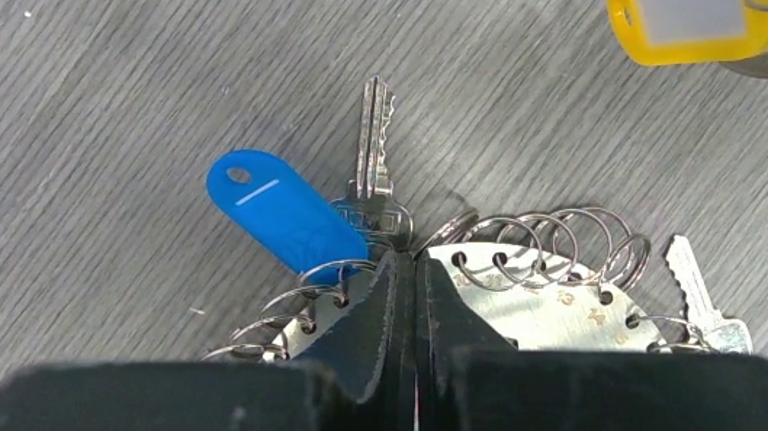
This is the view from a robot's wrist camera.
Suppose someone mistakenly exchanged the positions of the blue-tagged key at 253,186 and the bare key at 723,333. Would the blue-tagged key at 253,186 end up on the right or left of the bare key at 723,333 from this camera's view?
Right.
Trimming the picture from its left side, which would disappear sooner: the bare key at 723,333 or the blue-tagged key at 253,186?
The blue-tagged key.
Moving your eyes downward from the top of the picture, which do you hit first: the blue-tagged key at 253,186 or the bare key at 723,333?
The blue-tagged key.
